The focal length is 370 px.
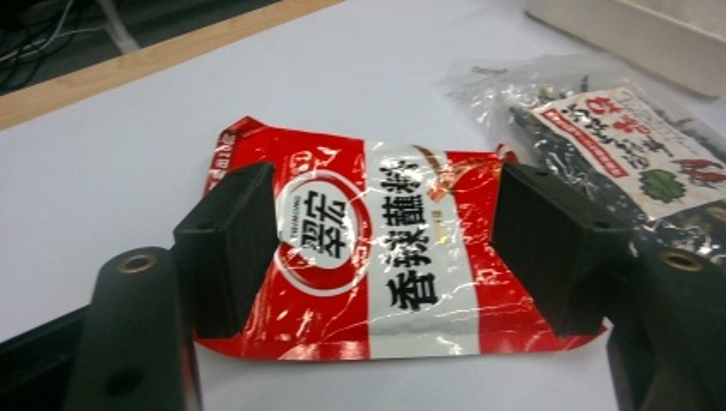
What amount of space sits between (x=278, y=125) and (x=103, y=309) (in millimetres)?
245

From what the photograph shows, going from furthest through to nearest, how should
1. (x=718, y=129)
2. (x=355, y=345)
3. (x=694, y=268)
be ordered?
(x=718, y=129) > (x=355, y=345) > (x=694, y=268)

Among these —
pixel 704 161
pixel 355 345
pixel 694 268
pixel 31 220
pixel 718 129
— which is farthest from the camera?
pixel 718 129

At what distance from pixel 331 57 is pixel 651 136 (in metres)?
0.270

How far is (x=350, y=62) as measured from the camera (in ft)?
1.137

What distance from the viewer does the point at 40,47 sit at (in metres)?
1.422

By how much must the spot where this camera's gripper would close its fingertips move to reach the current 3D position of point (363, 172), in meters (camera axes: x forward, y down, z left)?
(0.153, -0.019, 0.004)

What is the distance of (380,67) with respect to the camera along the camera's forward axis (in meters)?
0.344

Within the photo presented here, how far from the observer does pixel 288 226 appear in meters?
0.225

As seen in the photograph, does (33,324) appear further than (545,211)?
Yes

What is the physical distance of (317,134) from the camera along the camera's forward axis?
0.271m

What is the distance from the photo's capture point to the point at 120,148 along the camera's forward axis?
0.883 feet

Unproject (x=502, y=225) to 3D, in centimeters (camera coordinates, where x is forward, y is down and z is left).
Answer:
(10.3, 0.5, -3.9)

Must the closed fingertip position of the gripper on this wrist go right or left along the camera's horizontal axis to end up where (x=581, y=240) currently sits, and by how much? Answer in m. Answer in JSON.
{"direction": "right", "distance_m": 0.039}

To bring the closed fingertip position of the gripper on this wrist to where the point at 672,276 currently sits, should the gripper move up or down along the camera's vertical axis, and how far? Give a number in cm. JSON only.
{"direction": "down", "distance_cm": 1.7}

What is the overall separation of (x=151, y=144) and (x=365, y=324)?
206 millimetres

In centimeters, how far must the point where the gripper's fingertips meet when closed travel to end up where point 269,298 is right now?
11.9

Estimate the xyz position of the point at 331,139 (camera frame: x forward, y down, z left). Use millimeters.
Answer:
(271, -48, 23)

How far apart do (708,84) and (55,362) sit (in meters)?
0.470

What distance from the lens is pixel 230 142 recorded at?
0.807ft

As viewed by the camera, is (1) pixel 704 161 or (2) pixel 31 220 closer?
(2) pixel 31 220

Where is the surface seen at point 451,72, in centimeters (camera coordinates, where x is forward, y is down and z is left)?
(34.4, -12.4, -8.2)

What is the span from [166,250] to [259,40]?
1.104ft

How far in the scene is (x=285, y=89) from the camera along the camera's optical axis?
12.52 inches

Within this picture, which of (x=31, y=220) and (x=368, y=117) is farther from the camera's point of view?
(x=368, y=117)

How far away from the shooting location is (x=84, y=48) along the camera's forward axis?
144.5 cm

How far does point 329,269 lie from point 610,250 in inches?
6.30
